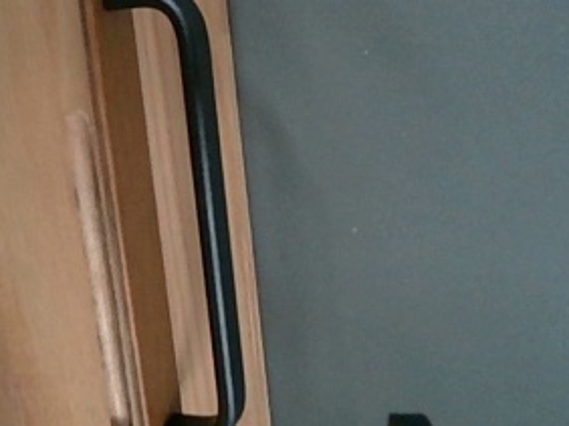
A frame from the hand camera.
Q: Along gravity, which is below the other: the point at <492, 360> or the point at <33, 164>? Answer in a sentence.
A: The one that's lower is the point at <492, 360>.
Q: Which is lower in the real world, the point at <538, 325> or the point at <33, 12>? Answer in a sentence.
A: The one that's lower is the point at <538, 325>.
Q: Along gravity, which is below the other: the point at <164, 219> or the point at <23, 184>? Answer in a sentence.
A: Of the point at <164, 219> and the point at <23, 184>, the point at <164, 219> is lower.
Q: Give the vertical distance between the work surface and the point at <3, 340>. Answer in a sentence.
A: The point at <3, 340> is 8.6 inches above the work surface.
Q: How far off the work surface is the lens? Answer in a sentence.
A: The camera is 14.5 inches above the work surface.
